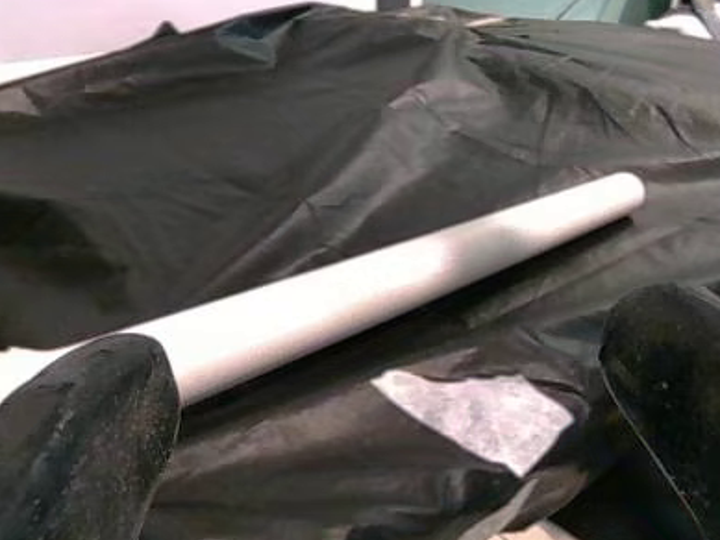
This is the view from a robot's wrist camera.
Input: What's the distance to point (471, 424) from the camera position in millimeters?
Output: 260
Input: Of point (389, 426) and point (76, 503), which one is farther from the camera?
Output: point (389, 426)
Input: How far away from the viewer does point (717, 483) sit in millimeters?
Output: 82
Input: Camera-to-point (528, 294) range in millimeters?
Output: 326
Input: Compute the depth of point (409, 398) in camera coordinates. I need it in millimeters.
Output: 268
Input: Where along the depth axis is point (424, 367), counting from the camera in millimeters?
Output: 283
